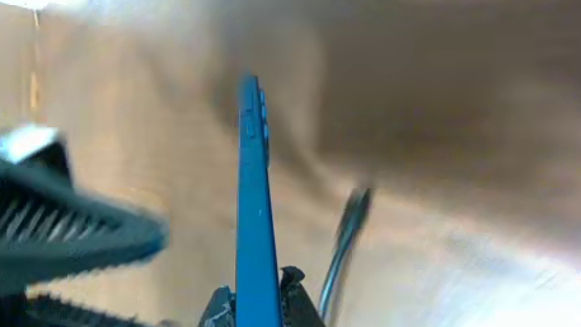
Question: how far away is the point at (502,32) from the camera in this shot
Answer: around 16.4 cm

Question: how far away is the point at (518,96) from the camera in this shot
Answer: around 16.1 cm

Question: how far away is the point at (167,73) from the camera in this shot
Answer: around 34.5 cm

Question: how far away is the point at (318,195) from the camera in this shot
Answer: around 22.7 cm

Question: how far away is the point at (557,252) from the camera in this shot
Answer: around 15.1 cm

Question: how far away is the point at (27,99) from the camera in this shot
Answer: around 69.8 cm

